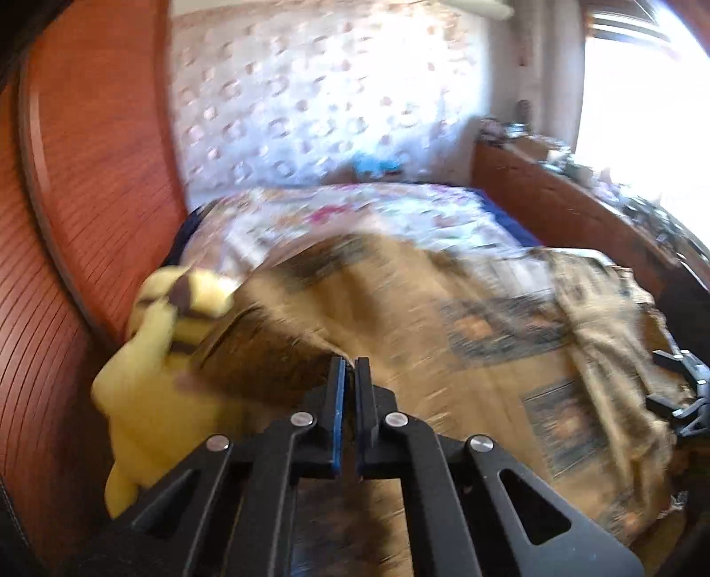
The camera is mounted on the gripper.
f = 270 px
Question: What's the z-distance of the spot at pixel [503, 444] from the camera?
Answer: 0.166 meters

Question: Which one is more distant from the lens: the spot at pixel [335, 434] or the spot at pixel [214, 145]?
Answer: the spot at pixel [214, 145]

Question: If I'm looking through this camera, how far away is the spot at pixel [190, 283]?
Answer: 0.376 meters

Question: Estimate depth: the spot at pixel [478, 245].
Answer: 0.931 meters

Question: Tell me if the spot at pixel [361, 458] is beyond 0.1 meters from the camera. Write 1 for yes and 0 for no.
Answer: 0

